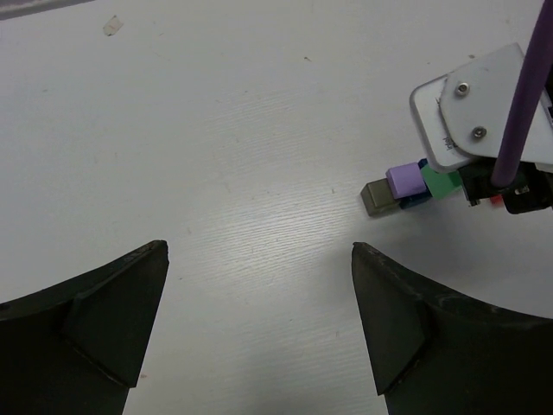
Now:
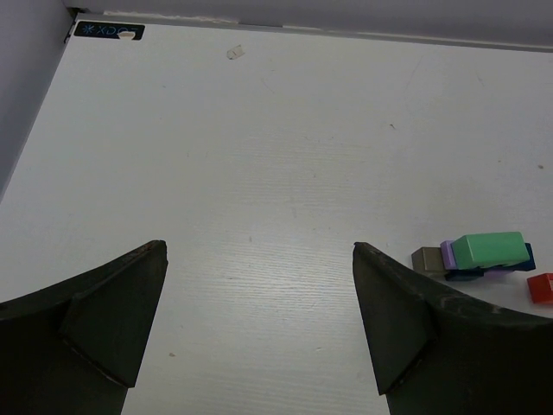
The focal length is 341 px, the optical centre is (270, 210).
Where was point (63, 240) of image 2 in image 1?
out of view
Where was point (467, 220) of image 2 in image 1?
[409, 137]
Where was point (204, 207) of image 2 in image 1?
[130, 211]
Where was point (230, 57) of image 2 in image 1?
[108, 33]
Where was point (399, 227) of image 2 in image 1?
[341, 168]
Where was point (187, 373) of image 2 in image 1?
[164, 390]
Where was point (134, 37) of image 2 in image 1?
out of view
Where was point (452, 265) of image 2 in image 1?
[400, 194]
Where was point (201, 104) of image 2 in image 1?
[93, 98]
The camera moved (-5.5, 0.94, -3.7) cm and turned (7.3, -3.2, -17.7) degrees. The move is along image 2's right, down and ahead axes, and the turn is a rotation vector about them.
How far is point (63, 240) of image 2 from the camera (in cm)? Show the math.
Match in image 1: out of view, so can't triangulate
Depth by eye ≈ 41.1 cm
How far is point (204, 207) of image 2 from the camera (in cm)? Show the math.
Match in image 1: (130, 211)
Lens distortion: small
With the camera's turn undone = (130, 211) rotated by (-7.3, 3.2, 17.7) degrees = (151, 214)
Parallax in x = 151 − 204 = -53 px
Pixels from centre = 151 − 270 = -119 px
Depth = (focal length × move right − pixels from centre × move ahead) / parallax = (341 × (-5.5) − (-119) × (-3.7)) / (-53) = (-1875.5 − 440.3) / (-53) = -2315.8 / (-53) = 43.7 cm
